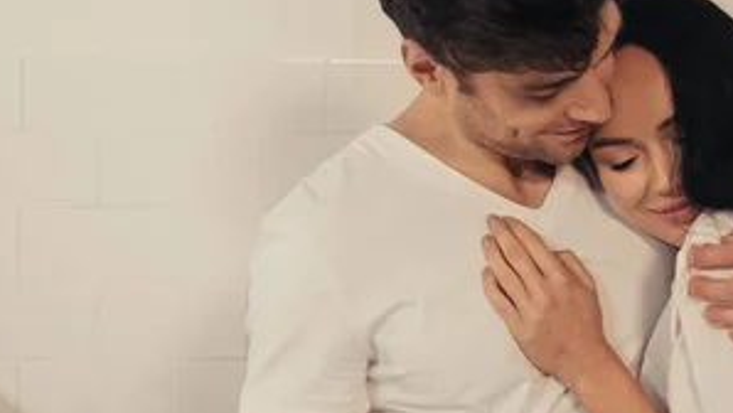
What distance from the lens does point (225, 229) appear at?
148cm

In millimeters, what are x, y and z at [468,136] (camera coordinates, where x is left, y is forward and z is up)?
(-84, 1081, 58)

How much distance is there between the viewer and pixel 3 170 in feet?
4.81

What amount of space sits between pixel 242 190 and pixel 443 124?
426mm

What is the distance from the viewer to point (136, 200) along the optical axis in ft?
4.83

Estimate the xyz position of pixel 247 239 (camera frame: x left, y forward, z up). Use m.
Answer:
(0.14, 1.48, -0.04)

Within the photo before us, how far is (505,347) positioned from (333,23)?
564 millimetres

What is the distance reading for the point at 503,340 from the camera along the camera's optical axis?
1.04 m

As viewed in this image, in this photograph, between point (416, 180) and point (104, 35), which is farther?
point (104, 35)

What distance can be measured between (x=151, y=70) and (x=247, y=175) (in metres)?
0.16

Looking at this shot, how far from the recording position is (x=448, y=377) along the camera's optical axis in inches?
40.7

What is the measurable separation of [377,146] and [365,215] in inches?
2.9

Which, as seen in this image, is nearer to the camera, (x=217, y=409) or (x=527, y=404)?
(x=527, y=404)

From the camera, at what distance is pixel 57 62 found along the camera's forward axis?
4.79 ft

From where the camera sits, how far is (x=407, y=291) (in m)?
1.03

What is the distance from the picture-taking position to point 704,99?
3.37ft

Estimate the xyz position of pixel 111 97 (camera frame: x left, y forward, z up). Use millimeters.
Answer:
(286, 1464, 123)

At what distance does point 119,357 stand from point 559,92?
708 millimetres

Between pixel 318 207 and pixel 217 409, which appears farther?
pixel 217 409

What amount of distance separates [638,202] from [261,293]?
1.02 ft

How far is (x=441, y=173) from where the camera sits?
3.53ft
